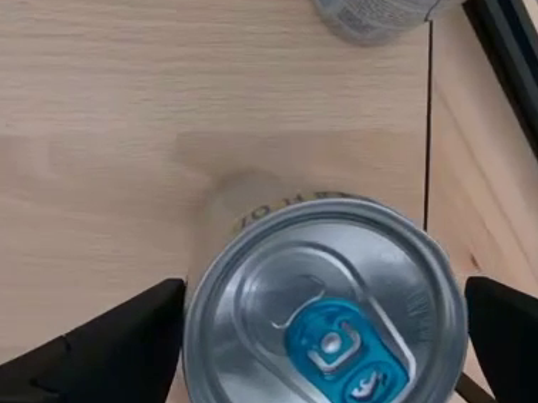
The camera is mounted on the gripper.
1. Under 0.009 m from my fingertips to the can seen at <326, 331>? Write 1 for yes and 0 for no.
0
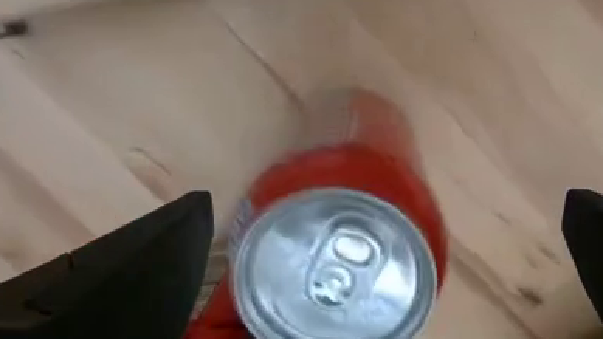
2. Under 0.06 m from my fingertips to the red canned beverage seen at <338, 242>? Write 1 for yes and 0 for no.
1
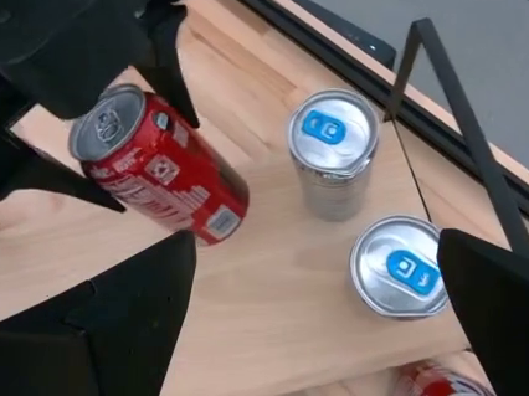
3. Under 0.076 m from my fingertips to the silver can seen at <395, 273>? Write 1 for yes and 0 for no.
0
